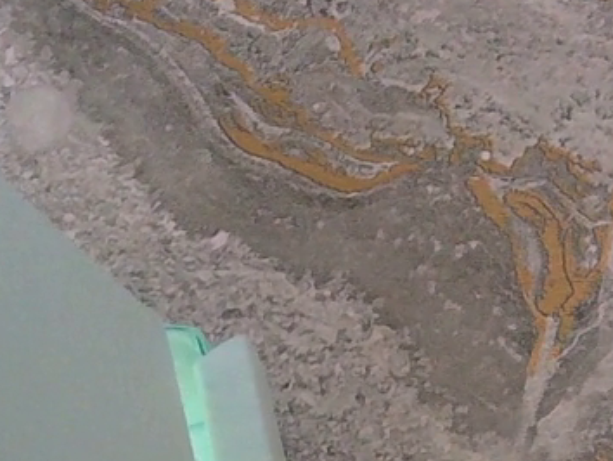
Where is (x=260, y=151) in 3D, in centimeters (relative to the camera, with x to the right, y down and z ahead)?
(-0.8, -1.4, 12.1)

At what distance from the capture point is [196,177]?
12.1cm

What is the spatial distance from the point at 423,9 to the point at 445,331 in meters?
0.056

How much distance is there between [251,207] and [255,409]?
0.162 ft

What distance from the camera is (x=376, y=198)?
11.9 cm

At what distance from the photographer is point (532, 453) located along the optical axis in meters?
0.113

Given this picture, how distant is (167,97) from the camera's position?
0.402ft

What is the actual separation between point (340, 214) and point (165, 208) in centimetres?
3.1

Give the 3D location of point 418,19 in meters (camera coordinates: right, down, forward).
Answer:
(0.020, -0.037, 0.121)

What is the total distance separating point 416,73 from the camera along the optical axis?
0.120 m

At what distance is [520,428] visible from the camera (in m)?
0.113

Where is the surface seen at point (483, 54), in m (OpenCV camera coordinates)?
(0.031, -0.030, 0.120)

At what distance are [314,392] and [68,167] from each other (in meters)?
0.059

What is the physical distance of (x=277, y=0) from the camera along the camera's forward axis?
0.404 ft

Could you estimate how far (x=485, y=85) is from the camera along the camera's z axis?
120mm

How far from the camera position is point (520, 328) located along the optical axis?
0.115 m

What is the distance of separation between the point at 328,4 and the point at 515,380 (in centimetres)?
7.3

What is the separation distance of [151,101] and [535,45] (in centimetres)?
6.8
